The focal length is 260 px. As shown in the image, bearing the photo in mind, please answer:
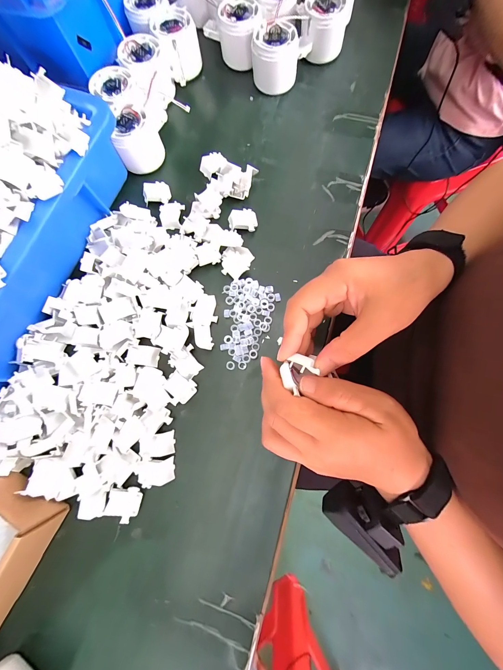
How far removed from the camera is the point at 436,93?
0.500 meters

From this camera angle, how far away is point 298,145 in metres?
0.332

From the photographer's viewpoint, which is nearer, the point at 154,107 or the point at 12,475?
the point at 12,475

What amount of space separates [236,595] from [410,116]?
87.5 cm

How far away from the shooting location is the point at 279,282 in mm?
296

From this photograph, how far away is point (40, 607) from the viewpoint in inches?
10.34

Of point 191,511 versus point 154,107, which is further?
point 154,107

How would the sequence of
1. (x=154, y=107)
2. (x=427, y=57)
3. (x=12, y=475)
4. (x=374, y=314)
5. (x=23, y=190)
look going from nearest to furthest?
(x=374, y=314) → (x=23, y=190) → (x=12, y=475) → (x=154, y=107) → (x=427, y=57)

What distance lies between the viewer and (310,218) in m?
0.310

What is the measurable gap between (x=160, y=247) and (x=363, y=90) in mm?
352

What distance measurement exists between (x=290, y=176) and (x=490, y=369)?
0.962 ft

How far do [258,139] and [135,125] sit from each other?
5.85 inches

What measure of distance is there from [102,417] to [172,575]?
15.6 cm

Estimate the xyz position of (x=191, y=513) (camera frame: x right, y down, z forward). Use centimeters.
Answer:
(-5.6, 16.9, 26.2)

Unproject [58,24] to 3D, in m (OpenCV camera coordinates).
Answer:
(-0.199, -0.324, 0.270)

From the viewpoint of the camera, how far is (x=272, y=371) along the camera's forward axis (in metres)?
0.210

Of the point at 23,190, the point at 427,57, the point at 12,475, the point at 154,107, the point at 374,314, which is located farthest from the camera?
the point at 427,57

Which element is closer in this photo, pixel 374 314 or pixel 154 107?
pixel 374 314

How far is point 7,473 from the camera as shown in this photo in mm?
266

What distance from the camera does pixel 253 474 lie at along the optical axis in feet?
0.858

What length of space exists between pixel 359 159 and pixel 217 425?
36.6cm

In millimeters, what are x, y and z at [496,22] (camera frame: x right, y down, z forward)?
(350, -447, 340)

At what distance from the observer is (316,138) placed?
33.2cm
